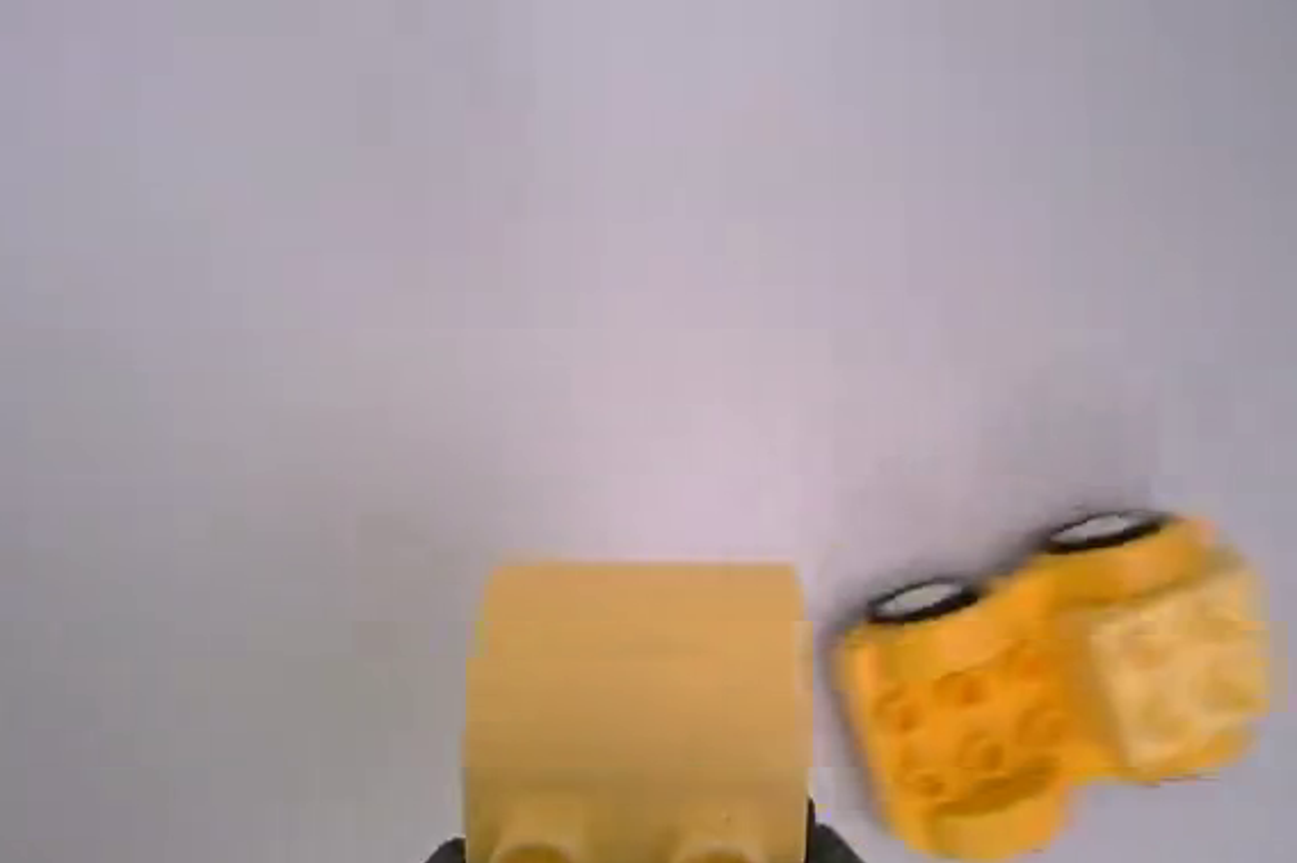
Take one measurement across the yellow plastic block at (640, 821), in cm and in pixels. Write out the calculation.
Physical size ≈ 3.1 cm
Edge pixels: (467, 817), (805, 825)
Apparent size = sqrt((805 - 467)^2 + (825 - 817)^2) = 338 px
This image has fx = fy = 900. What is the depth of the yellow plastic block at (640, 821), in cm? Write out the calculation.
Distance = focal length * physical size / apparent size = 900 * 3.1 / 338 = 8.3 cm
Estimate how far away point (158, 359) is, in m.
0.185
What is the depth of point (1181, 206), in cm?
22.5
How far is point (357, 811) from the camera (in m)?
0.197
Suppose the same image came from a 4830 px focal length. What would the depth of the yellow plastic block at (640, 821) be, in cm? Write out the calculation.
Distance = focal length * physical size / apparent size = 4830 * 3.1 / 338 = 44.3 cm
